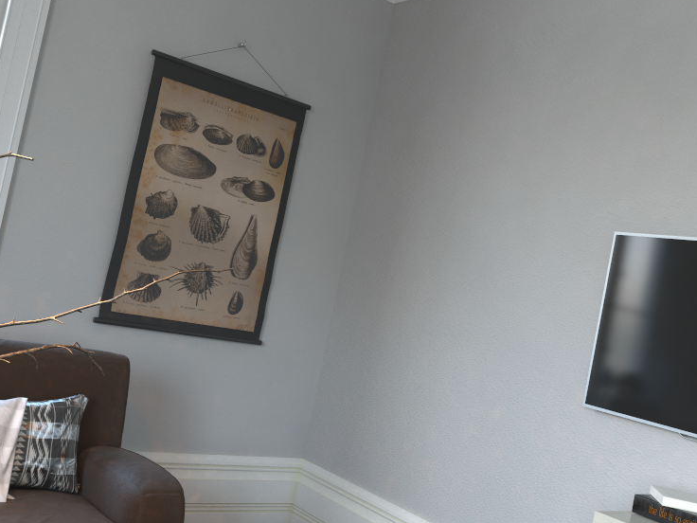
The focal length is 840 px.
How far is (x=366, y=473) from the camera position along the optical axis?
3.73m

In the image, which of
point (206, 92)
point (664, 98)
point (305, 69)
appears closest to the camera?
point (664, 98)

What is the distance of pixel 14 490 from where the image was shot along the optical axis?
2.52m

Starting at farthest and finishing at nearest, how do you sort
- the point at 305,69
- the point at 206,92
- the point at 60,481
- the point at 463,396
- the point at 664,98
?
1. the point at 305,69
2. the point at 206,92
3. the point at 463,396
4. the point at 664,98
5. the point at 60,481

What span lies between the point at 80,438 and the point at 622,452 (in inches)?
70.0

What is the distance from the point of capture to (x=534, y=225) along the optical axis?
10.5 ft

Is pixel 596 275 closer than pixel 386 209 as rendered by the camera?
Yes

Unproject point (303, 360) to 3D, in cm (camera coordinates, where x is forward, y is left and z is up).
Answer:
(407, 22, -48)

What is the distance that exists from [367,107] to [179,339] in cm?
146

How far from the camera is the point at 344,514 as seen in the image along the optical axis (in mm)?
3730

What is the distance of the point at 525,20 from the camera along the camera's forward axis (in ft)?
11.3

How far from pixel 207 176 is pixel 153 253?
1.33 feet

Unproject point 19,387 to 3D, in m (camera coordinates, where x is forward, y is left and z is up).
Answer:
(2.69, 1.04, -0.40)

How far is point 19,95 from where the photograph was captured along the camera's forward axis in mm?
3183

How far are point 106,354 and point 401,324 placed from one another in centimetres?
133

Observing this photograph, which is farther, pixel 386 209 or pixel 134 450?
pixel 386 209

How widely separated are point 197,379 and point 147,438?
324mm

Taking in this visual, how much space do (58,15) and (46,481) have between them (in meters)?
1.77

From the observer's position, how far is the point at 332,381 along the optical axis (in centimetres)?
404

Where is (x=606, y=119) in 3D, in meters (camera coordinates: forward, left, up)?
(3.02, -0.94, 0.52)

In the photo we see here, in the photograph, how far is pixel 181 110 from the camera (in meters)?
3.54

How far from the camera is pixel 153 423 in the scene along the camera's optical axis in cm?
365

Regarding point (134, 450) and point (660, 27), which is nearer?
point (660, 27)
